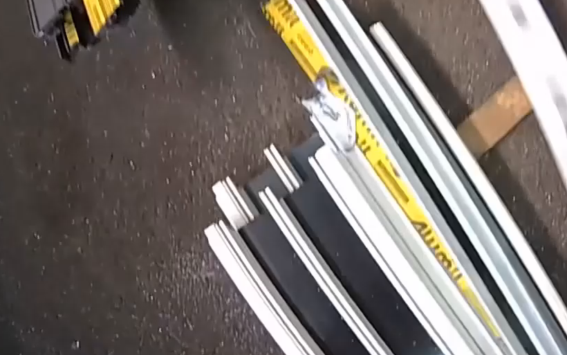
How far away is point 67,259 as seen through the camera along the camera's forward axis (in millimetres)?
938

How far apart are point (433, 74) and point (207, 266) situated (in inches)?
23.31

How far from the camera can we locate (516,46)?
0.584 meters

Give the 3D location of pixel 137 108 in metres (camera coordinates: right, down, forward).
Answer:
(-0.331, -0.146, 0.906)

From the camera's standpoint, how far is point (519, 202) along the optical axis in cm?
72.2

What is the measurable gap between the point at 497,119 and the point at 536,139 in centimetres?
9.5

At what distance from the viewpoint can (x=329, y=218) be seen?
0.714m

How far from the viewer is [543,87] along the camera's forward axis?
1.862 feet

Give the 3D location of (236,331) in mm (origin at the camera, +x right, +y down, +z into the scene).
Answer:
(-107, 313, 834)

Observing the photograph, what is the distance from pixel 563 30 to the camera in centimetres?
71.9

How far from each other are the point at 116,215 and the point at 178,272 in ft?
0.638

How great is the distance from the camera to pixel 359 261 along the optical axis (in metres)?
0.696

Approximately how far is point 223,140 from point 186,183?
11.9 centimetres

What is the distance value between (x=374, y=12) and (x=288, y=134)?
0.303m

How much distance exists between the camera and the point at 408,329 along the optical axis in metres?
0.672

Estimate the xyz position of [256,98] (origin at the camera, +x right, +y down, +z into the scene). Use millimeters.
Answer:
(-56, -155, 843)

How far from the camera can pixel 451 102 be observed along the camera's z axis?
2.476 ft
